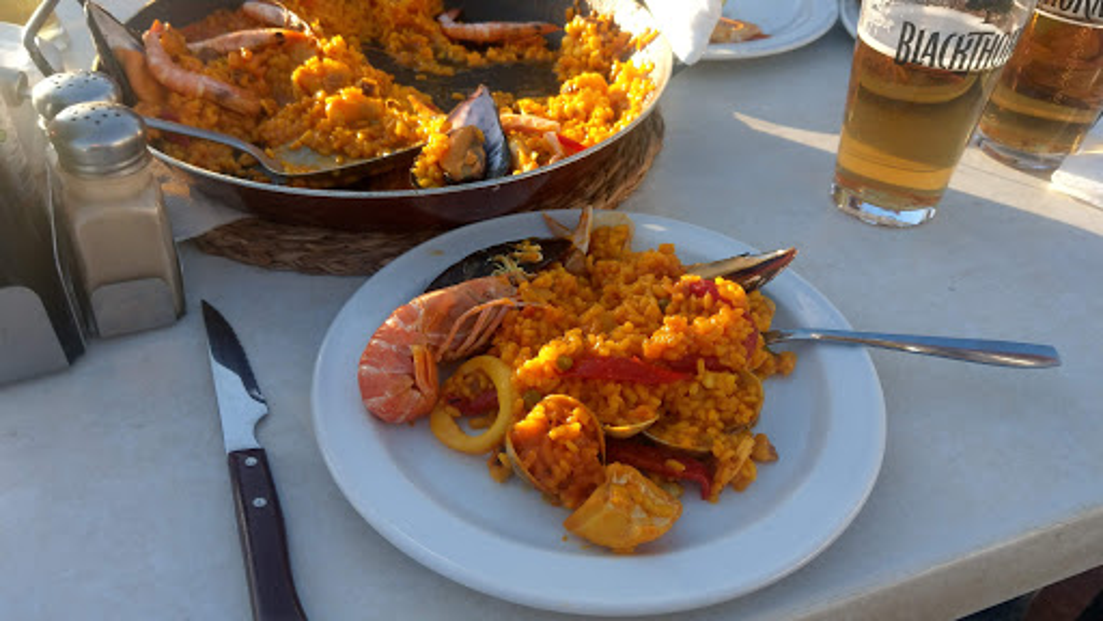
Q: Calculate the distance from the pepper shaker at (115,221) to the prawn on plate at (429,346). Use mm. Answer in JSON.
A: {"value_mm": 137}
Q: quick q: the prawn on plate at (429,346) under 200 millimetres from the cam? Answer in JSON.
A: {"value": false}
Q: Tell me the distance from the camera to the glass salt shaker at (48,164). Use mm. Answer in JSON.
A: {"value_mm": 526}
